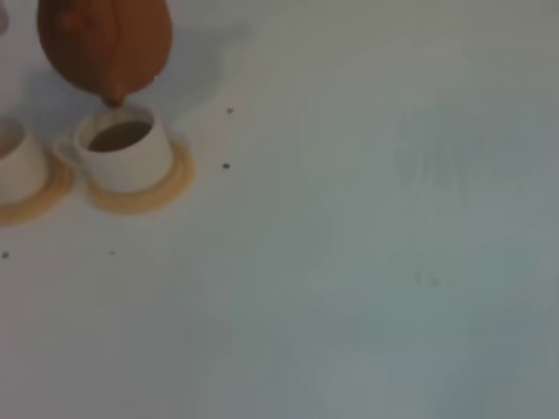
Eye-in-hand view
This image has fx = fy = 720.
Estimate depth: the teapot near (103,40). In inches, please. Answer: About 16.2 in
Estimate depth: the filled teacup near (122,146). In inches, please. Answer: About 18.4 in
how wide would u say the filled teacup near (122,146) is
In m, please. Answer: About 0.055 m
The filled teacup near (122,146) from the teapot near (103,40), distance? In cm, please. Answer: About 7.4 cm
